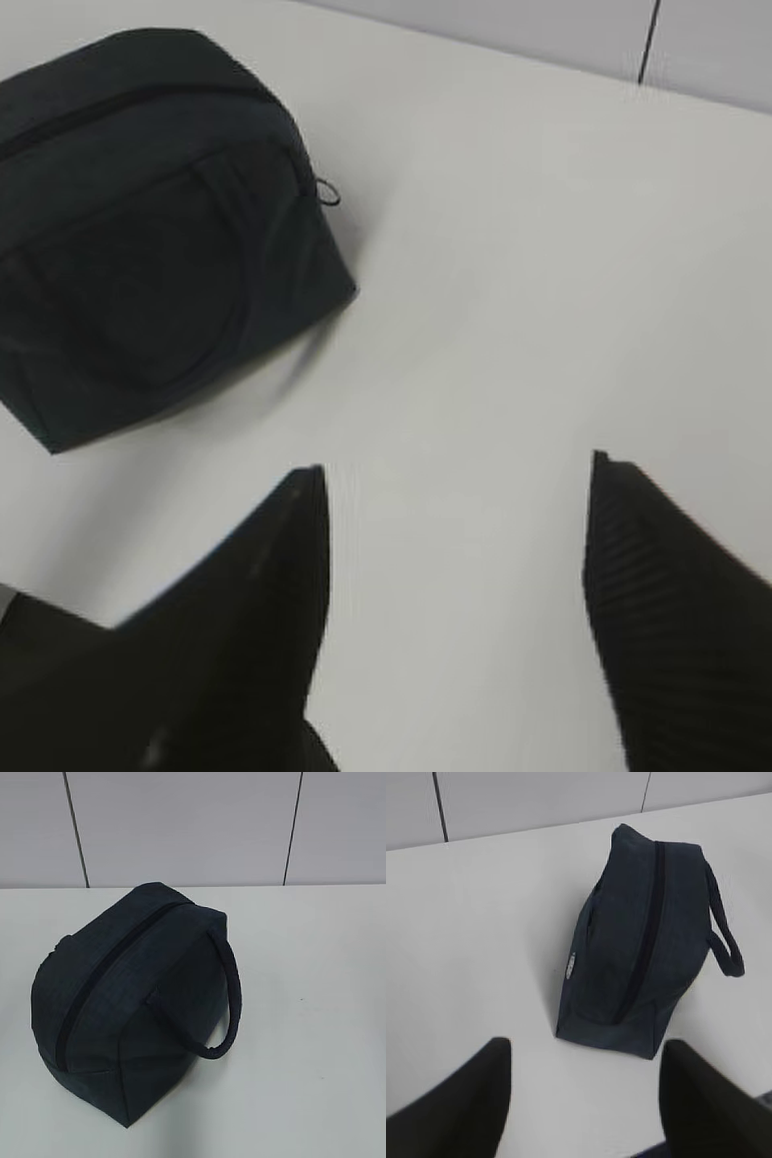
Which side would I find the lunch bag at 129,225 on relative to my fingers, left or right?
Left.

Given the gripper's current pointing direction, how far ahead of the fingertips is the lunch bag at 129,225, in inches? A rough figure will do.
12 in.

